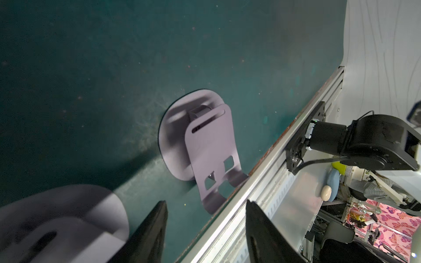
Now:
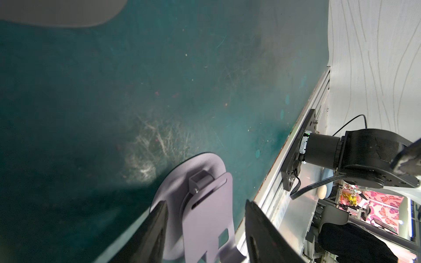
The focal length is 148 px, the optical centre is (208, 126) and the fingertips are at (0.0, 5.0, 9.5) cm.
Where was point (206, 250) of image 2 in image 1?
[213, 170]
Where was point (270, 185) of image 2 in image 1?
[273, 159]
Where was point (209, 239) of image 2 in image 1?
[215, 162]
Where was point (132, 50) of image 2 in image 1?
out of view
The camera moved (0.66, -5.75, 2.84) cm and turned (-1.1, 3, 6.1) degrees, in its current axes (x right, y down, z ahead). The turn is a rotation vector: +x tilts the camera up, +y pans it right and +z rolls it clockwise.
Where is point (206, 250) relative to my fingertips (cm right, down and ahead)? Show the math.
Same point in image 1: (213, 170)
Lens distortion: small
With the camera's turn undone = (213, 170) rotated by (1.1, -3, -6.1) degrees = (210, 167)
Shift in y = 167 - 250 = -83 px
Pixels from centre = 167 - 126 = 41 px
Depth = (focal length · move down - pixels from centre · move ahead) / shift = (148 · (-5.75) - 41 · 2.84) / (-83) = (-851 - 116.44) / (-83) = -967.44 / (-83) = 11.7 cm
Right of the camera ≈ -0.1 cm
Down from the camera ≈ 9.2 cm
Offset = (right, down, depth) - fingertips = (-0.1, 9.2, 11.7) - (0.0, 5.0, 9.5) = (-0.1, 4.2, 2.2) cm
Is that point where the fingertips would close? no
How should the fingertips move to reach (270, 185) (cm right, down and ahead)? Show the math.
Same point in image 1: (273, 159)
Lens distortion: small
With the camera's turn undone = (273, 159) rotated by (1.1, -3, -6.1) degrees = (267, 149)
Shift in y = 149 - 185 = -36 px
Pixels from centre = 149 - 126 = 23 px
Depth = (focal length · move down - pixels from centre · move ahead) / shift = (148 · (-5.75) - 23 · 2.84) / (-36) = (-851 - 65.32) / (-36) = -916.32 / (-36) = 25.5 cm
Right of the camera ≈ 10.7 cm
Down from the camera ≈ 9.5 cm
Offset = (right, down, depth) - fingertips = (10.7, 9.5, 25.5) - (0.0, 5.0, 9.5) = (10.7, 4.5, 16.0) cm
Is that point where the fingertips would close? no
